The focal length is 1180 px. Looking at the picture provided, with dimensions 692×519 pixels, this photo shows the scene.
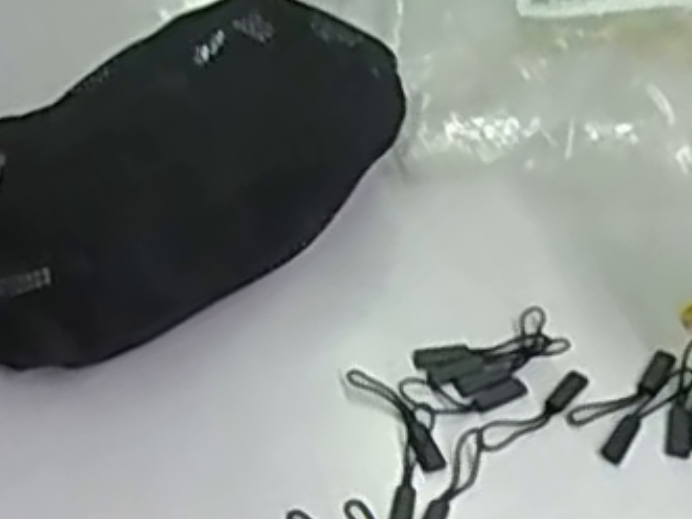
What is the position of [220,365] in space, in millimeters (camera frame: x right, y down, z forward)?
(-56, 47, 526)

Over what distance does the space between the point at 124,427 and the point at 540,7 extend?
36.3 centimetres

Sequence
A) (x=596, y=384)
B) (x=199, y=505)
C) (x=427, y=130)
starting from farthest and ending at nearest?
(x=427, y=130) > (x=596, y=384) > (x=199, y=505)

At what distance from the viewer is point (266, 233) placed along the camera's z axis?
0.54 meters

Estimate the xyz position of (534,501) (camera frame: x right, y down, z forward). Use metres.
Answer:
(0.075, 0.097, 0.486)

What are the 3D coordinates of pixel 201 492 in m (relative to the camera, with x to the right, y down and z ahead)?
(-0.060, 0.097, 0.482)

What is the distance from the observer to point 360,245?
22.42 inches

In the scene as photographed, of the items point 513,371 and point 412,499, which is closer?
point 412,499

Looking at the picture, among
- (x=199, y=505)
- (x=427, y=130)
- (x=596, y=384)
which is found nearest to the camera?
(x=199, y=505)

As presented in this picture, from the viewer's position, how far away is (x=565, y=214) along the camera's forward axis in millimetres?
592

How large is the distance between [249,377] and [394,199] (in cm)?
12.6

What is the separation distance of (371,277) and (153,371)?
113mm

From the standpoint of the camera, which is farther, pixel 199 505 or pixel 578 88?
pixel 578 88

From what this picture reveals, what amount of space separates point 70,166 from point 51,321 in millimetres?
73

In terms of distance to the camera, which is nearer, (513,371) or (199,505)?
(199,505)

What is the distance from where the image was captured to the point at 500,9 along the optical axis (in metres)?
0.71

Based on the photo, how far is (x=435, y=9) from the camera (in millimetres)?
720

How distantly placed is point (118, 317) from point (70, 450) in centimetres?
6.3

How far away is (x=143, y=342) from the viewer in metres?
0.52

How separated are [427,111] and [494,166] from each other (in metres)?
0.05

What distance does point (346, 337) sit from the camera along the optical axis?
539 mm

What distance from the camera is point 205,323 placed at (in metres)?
0.53

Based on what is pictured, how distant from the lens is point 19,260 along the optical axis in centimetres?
50.0
